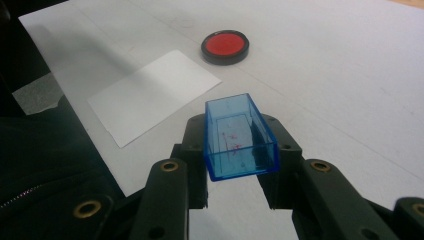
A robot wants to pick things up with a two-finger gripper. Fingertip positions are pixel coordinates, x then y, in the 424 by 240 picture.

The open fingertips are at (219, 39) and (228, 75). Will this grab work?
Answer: No

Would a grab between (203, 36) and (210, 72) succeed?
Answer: No

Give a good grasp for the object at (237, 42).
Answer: [[194, 51], [256, 47]]

